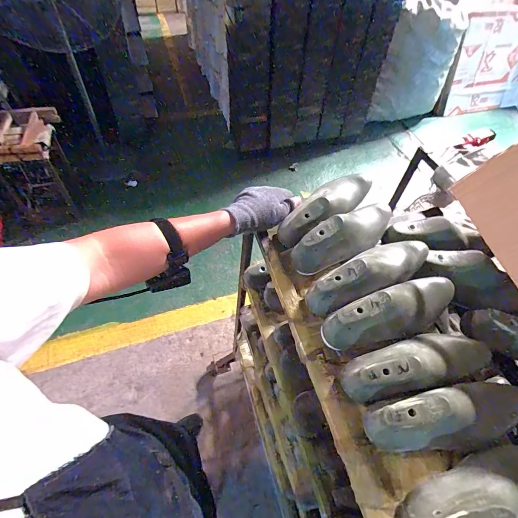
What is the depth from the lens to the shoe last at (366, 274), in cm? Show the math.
Edge pixels: (305, 302), (428, 246)
Physical span across the line of sight ≈ 21.7 cm
Apparent span = √((428 - 305)² + (302 - 246)²) = 135 px
Focal length ≈ 320 px
Distance from the camera = focal length · physical span / apparent span = 320 · 21.7 / 135 = 51.4 cm
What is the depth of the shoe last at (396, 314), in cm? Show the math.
Edge pixels: (321, 336), (454, 292)
Physical span across the line of sight ≈ 21.7 cm
Apparent span = √((454 - 321)² + (336 - 292)²) = 140 px
Distance from the camera = focal length · physical span / apparent span = 320 · 21.7 / 140 = 49.6 cm
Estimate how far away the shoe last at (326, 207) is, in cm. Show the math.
Edge pixels: (277, 238), (370, 180)
Physical span across the line of sight ≈ 20.2 cm
Apparent span = √((370 - 277)² + (238 - 180)²) = 110 px
Distance from the camera = focal length · physical span / apparent span = 320 · 20.2 / 110 = 58.8 cm
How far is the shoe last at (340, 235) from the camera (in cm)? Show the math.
Edge pixels: (291, 262), (392, 212)
Physical span across the line of sight ≈ 20.2 cm
Apparent span = √((392 - 291)² + (262 - 212)²) = 113 px
Distance from the camera = focal length · physical span / apparent span = 320 · 20.2 / 113 = 57.2 cm
